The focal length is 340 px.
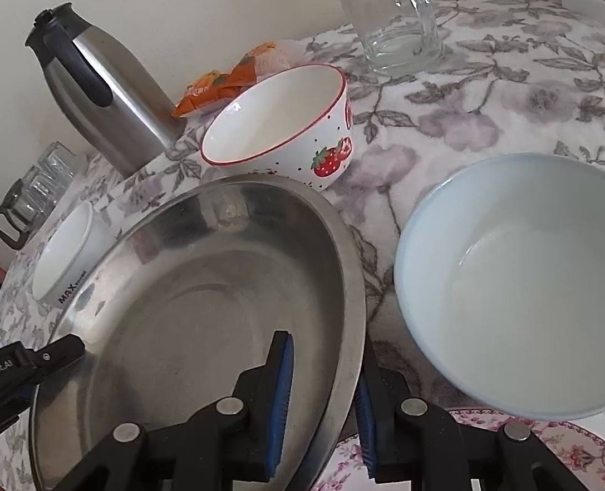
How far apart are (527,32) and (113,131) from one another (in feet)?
1.650

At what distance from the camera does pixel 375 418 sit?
0.243 ft

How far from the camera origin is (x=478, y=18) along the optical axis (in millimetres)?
299

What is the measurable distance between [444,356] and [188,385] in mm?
128

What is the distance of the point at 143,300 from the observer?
0.217m

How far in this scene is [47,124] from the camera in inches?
24.00

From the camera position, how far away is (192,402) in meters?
0.157

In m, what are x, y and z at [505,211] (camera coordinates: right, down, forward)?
(0.089, -0.016, 0.132)

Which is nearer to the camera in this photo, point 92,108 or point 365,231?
point 365,231

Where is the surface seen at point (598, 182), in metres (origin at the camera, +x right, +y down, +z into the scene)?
(0.123, -0.027, 0.101)

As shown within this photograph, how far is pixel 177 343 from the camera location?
183mm

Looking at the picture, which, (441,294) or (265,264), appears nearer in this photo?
(441,294)

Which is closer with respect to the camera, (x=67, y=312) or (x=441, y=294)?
(x=441, y=294)

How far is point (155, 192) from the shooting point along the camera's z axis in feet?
1.181

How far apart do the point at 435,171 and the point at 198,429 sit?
0.645ft

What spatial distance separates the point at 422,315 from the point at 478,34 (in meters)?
0.332

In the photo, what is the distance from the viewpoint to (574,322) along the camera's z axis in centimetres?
10.6

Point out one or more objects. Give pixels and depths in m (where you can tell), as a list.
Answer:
- steel thermos jug (105,93): 0.305 m
- strawberry bowl (283,127): 0.284 m
- large steel plate (211,304): 0.186 m
- floral plate (588,466)
- glass mug (388,10)
- pale blue bowl (538,282): 0.119 m
